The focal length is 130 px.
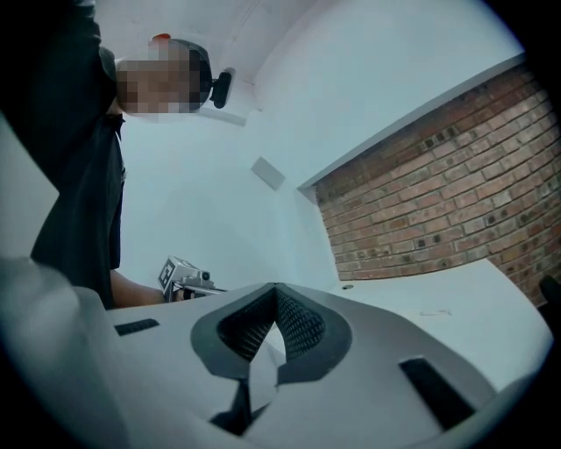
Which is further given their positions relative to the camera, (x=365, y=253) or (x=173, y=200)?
(x=365, y=253)

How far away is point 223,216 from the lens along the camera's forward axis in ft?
2.206

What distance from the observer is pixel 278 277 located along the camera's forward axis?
0.722m

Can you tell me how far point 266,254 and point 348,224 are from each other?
19.86 inches

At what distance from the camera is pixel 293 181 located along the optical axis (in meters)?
0.839

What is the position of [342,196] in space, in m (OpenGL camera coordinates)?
(0.372, 0.139, -0.740)

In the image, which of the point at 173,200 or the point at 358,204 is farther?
the point at 358,204

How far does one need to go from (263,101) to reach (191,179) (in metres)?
1.121

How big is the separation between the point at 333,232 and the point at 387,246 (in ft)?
1.079

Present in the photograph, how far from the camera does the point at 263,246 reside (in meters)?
0.738

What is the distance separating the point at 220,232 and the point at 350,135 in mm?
806

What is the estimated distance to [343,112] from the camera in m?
0.526

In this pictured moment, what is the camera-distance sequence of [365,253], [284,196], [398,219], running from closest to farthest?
[398,219], [365,253], [284,196]

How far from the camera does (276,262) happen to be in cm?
74.8

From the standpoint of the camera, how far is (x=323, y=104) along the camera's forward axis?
1.965 feet

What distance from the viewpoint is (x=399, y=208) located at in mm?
498

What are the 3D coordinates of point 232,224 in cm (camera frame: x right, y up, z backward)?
(-25.7, -2.7, -68.5)
